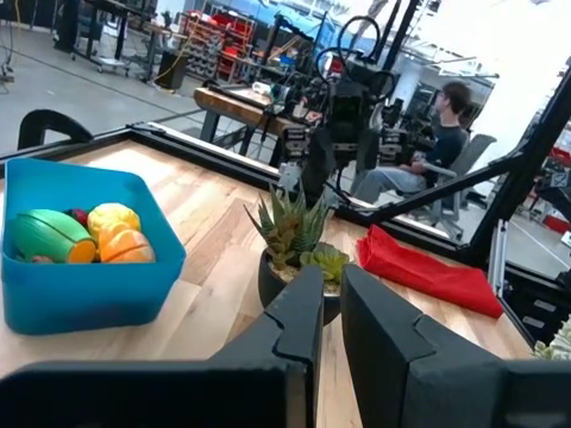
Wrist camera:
The depth of the surface at (x=400, y=392) is 61 mm.
Relative to the camera, the surface at (x=525, y=300) sits at a depth of 779 mm.
By my estimate, the surface at (x=281, y=256) is 382 mm from the camera.
The straight-line distance between the surface at (x=169, y=232) and the surface at (x=525, y=300) is 759 mm.
